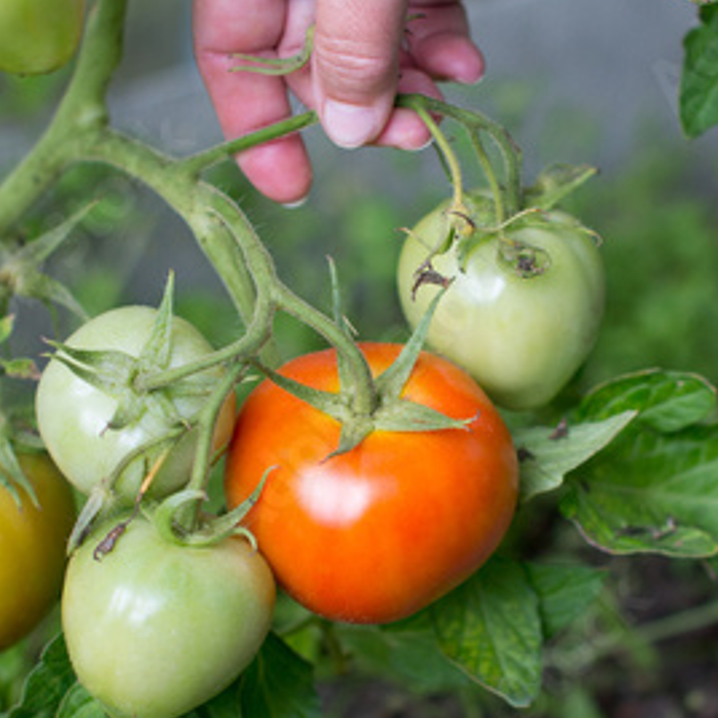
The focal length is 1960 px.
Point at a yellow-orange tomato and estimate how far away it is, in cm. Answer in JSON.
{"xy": [373, 491], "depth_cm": 41.9}
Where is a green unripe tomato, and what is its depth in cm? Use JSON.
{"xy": [507, 298], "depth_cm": 45.0}
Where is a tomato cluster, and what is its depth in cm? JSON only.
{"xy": [279, 480], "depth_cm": 42.4}
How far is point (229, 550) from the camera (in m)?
0.419
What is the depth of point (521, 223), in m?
0.460
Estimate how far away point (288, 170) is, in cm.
52.7
